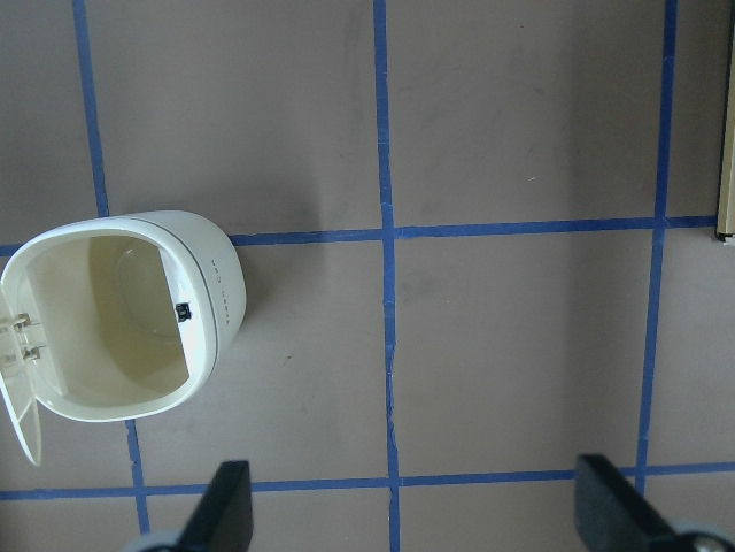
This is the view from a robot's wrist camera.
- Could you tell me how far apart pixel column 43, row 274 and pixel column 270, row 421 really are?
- 23.2 centimeters
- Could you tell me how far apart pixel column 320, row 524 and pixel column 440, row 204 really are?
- 32.8 centimeters
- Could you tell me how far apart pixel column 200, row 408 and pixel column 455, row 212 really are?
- 29.3 centimeters
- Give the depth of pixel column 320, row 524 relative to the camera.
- 51.6 centimeters
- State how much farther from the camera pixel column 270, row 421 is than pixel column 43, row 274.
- 13.9 centimeters
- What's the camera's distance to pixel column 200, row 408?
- 49.1 centimeters
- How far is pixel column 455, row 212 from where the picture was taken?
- 45.6 centimeters
